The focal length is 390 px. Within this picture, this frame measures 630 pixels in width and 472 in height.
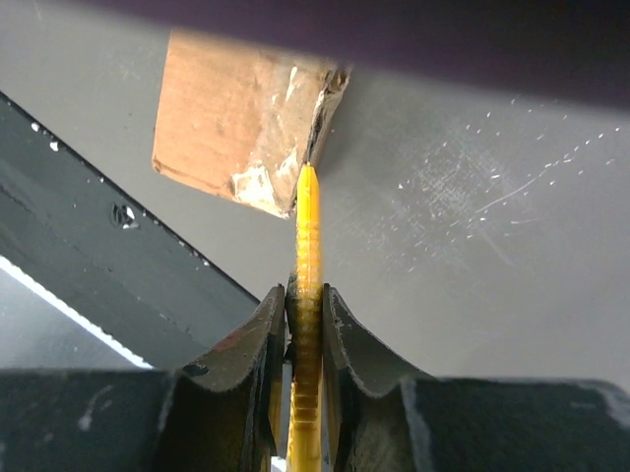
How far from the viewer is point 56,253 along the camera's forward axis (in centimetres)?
29.7

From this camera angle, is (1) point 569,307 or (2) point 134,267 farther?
(2) point 134,267

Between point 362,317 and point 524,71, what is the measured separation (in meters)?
0.19

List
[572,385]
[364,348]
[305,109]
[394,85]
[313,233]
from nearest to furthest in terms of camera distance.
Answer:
[572,385], [364,348], [313,233], [305,109], [394,85]

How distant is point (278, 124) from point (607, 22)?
181mm

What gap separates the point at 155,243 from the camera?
28.5 cm

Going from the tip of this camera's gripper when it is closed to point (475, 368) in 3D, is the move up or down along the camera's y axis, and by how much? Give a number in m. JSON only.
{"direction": "down", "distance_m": 0.078}

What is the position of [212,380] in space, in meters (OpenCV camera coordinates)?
(-0.017, 0.023, 0.063)

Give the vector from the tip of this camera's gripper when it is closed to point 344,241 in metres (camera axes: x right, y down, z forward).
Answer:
(0.024, -0.019, 0.117)

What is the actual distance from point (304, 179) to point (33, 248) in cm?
26.4

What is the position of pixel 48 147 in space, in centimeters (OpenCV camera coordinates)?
(-18.7, -6.5, 26.7)

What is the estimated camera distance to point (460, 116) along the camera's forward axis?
22.5cm

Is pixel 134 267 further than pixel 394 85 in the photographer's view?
Yes

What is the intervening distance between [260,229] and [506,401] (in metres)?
0.25

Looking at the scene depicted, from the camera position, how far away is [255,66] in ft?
0.52

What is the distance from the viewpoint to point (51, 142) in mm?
266

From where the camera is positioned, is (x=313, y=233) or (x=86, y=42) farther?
(x=86, y=42)

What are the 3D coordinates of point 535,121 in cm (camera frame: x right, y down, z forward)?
(12.8, -6.8, 22.1)

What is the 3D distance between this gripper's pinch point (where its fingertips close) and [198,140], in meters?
0.09

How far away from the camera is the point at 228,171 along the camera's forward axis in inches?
7.01

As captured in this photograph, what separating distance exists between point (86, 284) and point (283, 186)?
8.67 inches

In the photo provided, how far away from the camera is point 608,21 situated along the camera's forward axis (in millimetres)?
197

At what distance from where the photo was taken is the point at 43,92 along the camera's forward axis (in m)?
0.25

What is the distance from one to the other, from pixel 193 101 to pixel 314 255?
9.1 centimetres

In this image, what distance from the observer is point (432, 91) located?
22.2 centimetres

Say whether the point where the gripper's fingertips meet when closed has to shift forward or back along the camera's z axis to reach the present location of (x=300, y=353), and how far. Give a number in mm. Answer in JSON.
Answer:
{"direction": "back", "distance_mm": 24}

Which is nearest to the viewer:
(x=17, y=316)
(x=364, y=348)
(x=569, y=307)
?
(x=364, y=348)
